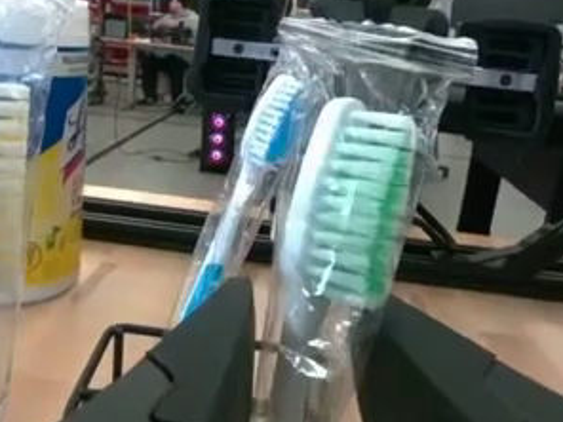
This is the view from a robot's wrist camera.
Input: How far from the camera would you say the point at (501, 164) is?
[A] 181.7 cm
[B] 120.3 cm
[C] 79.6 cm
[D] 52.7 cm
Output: B
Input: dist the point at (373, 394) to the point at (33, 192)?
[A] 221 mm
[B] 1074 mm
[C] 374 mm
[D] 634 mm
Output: C
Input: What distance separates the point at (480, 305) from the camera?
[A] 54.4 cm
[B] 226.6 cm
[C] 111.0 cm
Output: A
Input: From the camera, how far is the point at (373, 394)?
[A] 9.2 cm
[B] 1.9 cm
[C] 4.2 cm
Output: A
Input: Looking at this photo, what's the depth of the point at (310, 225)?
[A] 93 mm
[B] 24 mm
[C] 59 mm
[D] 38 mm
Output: A
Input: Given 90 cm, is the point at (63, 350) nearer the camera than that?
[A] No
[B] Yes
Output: B
